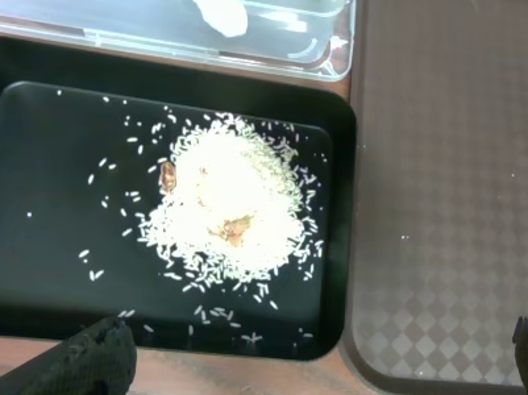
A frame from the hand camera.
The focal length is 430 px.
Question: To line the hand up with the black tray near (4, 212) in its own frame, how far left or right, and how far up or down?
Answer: left: 21.3 centimeters; down: 6.8 centimeters

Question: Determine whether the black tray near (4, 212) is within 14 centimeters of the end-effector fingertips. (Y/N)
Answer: N

